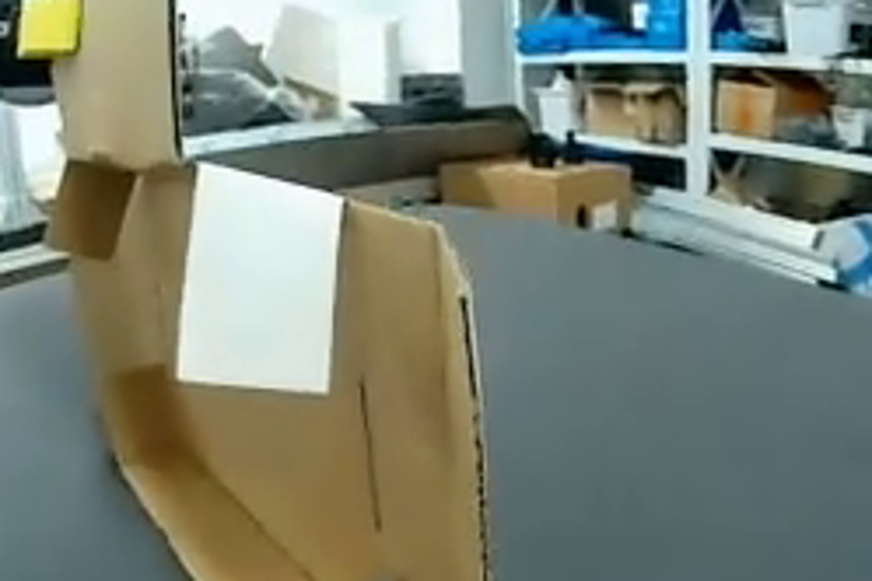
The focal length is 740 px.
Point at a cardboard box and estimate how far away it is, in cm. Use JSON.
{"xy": [586, 197], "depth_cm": 224.7}
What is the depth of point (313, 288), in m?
0.16
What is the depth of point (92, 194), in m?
0.30
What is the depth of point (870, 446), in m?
0.33
